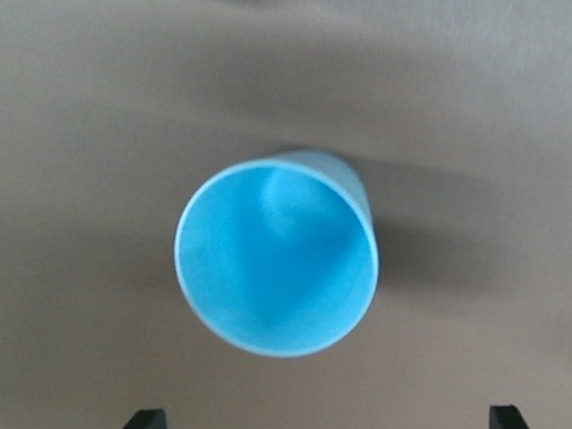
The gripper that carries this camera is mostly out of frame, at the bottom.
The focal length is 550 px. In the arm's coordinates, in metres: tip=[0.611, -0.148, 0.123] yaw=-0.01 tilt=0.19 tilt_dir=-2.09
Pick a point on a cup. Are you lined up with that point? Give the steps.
Cup: pixel (276, 254)
Going straight down, the gripper lands at: (346, 345)
Offset right in the image: about -0.043 m
Offset up in the image: about 0.010 m
Image right, in the arm's axes = (cos(yaw), sin(yaw)) = (cos(-0.01), sin(-0.01)) = (1.000, -0.010)
Image up, in the arm's axes = (-sin(yaw), cos(yaw)) = (0.010, 1.000)
Move = offset right * image right + offset up * image up = -0.043 * (1.000, -0.010) + 0.010 * (0.010, 1.000) = (-0.043, 0.010) m
Goal = tip + move = (0.611, -0.148) + (-0.043, 0.010) = (0.568, -0.138) m
Length of the move = sqrt((-0.043)^2 + 0.010^2) = 0.044 m
Lined up (within 0.02 m)? 0.044 >= 0.02, so no
